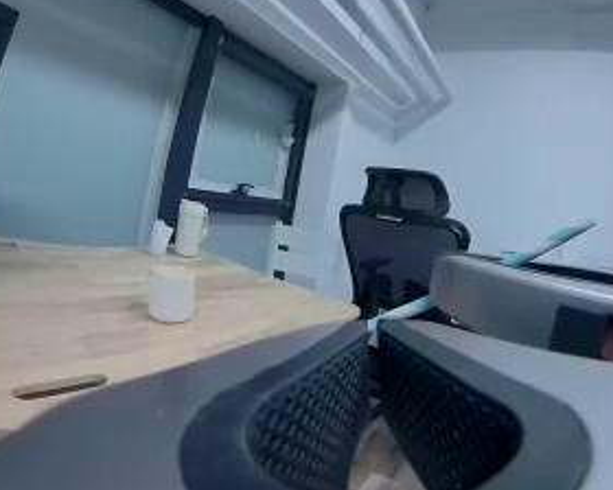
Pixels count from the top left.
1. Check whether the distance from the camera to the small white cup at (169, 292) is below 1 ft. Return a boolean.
false
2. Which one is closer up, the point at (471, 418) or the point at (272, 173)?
point at (471, 418)
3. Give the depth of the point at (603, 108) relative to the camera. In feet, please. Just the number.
5.8
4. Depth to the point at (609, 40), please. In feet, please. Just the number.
5.3
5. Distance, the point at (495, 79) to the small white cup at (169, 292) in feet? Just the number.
9.3
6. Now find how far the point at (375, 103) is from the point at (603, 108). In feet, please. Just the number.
6.1
